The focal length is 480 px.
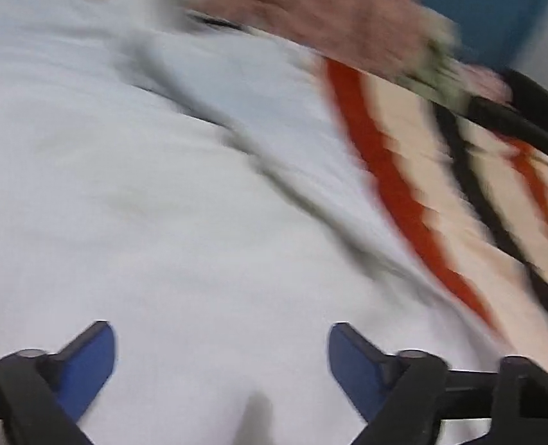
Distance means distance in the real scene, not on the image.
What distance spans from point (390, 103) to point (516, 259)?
31.3 cm

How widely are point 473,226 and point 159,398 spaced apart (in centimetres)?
46.9

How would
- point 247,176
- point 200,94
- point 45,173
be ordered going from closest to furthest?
point 45,173
point 247,176
point 200,94

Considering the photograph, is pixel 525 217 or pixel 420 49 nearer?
pixel 525 217

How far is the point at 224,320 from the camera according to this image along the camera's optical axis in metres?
0.241

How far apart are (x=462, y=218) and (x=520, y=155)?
0.380 meters

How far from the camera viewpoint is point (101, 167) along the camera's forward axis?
290 millimetres

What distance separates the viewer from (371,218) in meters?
0.383

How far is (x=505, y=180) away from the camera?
72.7 cm

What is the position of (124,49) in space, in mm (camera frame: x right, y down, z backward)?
(-152, -180, -455)

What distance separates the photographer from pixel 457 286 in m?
0.404

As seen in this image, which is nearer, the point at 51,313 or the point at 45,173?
the point at 51,313

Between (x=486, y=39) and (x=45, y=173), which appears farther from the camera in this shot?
(x=486, y=39)

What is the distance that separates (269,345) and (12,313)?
0.417 feet

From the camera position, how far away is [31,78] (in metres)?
0.330

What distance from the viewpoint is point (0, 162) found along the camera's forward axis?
250 mm

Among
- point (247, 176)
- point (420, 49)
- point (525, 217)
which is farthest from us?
point (420, 49)

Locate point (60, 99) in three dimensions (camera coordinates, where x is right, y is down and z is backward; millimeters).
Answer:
(-160, -93, -327)

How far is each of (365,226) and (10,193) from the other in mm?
249

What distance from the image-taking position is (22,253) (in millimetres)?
213

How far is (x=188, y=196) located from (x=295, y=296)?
0.095 m

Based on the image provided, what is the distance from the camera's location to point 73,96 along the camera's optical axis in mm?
339

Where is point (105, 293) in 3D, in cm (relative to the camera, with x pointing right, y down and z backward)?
(-8.1, 3.5, -21.8)
